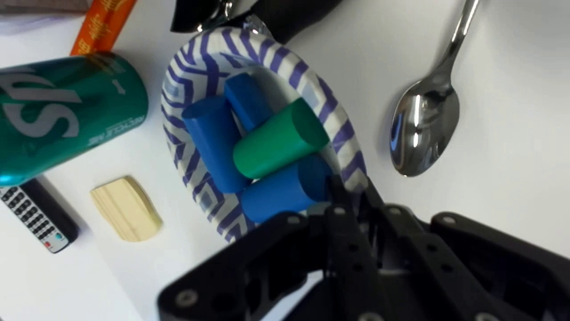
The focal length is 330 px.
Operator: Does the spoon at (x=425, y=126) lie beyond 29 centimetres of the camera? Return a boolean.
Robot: false
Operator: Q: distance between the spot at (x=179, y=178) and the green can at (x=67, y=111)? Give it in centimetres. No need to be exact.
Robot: 12 centimetres
